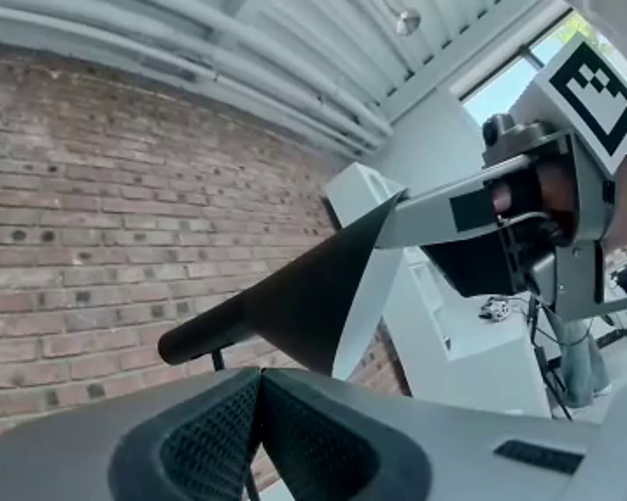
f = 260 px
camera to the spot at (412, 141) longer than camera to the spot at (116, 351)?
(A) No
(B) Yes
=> B
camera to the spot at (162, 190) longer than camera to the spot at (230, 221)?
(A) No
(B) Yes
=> A
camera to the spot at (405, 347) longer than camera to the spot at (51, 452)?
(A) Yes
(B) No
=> A
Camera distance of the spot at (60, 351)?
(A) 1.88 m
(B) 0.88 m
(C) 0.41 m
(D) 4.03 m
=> C
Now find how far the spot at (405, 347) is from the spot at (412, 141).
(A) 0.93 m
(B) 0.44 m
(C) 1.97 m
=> C
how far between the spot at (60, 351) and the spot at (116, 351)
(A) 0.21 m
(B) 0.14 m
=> B
